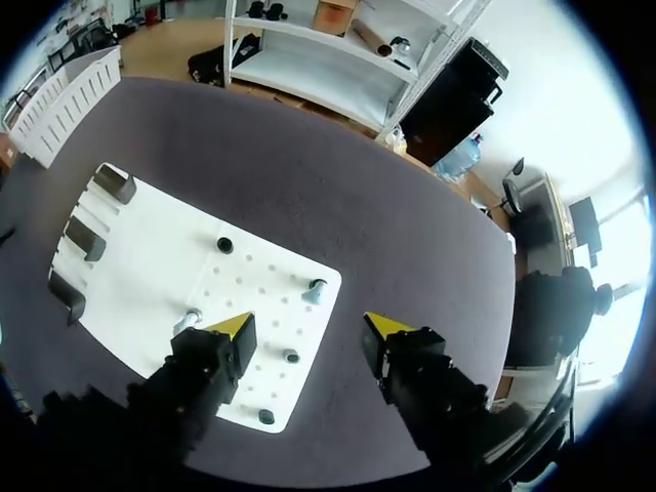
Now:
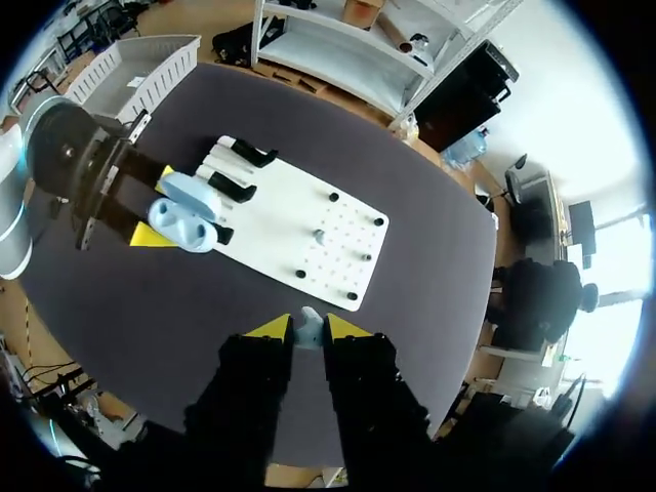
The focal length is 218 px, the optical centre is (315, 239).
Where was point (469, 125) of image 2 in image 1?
[461, 133]
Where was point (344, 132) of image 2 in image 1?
[269, 132]
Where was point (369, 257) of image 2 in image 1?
[295, 357]
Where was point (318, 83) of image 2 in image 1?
[294, 100]
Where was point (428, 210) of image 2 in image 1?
[420, 248]
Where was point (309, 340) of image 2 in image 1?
moved
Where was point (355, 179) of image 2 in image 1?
[276, 208]
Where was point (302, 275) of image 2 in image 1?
hidden
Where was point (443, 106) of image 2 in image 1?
[431, 114]
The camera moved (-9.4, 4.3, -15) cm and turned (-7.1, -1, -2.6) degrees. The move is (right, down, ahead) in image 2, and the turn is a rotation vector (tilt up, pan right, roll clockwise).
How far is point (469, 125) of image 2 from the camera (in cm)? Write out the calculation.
In image 1: (461, 133)
Lens distortion: too large to triangulate
Depth by eye: about 106.7 cm
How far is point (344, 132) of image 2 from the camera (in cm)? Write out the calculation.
In image 1: (269, 132)
Lens distortion: too large to triangulate
Depth by eye: about 35.2 cm
